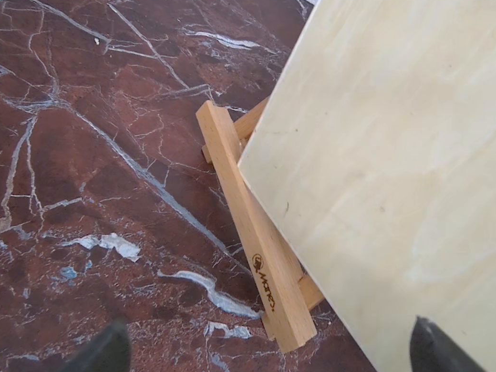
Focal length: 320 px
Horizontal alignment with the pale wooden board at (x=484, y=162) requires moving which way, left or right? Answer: right
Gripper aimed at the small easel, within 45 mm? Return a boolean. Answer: False
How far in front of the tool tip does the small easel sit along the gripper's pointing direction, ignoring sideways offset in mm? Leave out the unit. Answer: 95
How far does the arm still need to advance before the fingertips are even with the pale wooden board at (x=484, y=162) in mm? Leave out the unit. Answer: 64
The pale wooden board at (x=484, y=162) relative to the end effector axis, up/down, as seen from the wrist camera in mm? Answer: up 21
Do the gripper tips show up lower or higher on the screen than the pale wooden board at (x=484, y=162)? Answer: Lower
